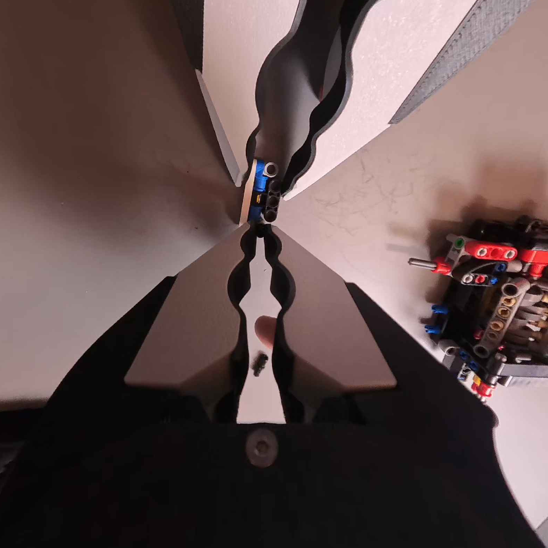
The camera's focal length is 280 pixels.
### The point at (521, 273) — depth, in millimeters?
161mm.

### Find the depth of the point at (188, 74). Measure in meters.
0.126m.

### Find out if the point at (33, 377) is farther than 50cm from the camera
No.

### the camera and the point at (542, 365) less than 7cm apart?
No.

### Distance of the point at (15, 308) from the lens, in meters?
0.168m.

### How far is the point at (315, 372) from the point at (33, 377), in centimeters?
21.5cm.

